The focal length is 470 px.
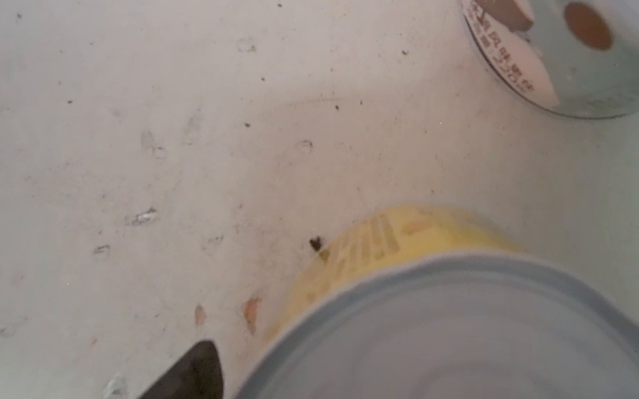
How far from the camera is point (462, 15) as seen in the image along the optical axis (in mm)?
118

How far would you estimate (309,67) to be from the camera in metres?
0.124

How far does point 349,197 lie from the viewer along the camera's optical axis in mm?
126

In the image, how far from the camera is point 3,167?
13.5 cm

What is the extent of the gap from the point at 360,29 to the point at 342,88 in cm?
1.6

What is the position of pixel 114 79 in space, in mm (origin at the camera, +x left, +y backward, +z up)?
(50, -130, 30)

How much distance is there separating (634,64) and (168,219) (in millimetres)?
111

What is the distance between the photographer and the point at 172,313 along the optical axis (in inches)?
5.27

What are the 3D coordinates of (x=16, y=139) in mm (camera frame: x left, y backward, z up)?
(72, -134, 16)

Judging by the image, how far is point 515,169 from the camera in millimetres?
120

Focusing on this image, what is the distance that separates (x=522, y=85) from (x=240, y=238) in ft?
0.263

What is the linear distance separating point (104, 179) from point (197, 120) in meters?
0.026

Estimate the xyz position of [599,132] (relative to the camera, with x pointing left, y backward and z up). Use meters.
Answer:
(-0.077, -0.116, 0.016)

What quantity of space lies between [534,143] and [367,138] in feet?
0.150

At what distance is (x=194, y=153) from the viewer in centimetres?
13.0

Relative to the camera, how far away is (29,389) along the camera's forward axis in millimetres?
139

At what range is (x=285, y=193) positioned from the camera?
0.420 feet
